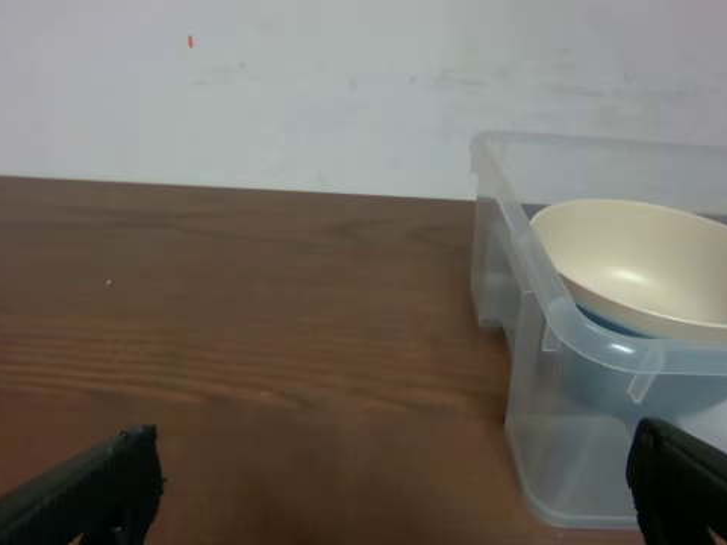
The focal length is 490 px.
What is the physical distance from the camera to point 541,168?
15.34 inches

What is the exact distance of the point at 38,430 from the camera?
295mm

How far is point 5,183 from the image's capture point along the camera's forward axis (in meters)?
0.586

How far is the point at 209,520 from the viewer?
251 millimetres

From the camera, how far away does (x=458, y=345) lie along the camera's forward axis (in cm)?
37.3

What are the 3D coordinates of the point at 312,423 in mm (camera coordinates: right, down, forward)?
(-31, 93, 306)

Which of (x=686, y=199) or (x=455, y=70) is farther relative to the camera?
(x=455, y=70)

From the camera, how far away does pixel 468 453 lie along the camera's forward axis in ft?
0.952

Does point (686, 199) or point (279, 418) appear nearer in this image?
point (279, 418)

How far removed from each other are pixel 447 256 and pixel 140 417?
0.999ft

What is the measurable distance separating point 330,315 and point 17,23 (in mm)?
455

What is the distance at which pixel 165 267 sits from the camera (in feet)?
1.477

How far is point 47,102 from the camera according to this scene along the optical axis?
560 millimetres

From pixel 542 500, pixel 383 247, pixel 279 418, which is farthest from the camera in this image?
pixel 383 247

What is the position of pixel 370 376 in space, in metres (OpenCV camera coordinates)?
(0.005, 0.072, 0.343)

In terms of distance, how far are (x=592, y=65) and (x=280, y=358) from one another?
1.471 ft

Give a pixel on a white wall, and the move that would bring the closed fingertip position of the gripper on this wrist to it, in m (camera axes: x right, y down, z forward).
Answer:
[276,76], offset (-0.097, -0.246, 0.441)

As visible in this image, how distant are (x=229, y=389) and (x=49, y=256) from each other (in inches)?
9.97
